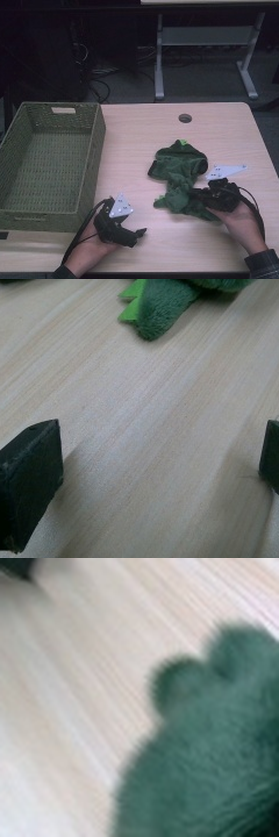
Can you estimate how far the point at (x=44, y=749) is from the point at (x=35, y=559) (millimeters)? Number only.
74

The point at (x=274, y=677) is less than 80 mm from camera, true? Reply YES or NO.
NO

The point at (x=211, y=835) closer than 60 mm to the lens? Reply YES or NO.
NO

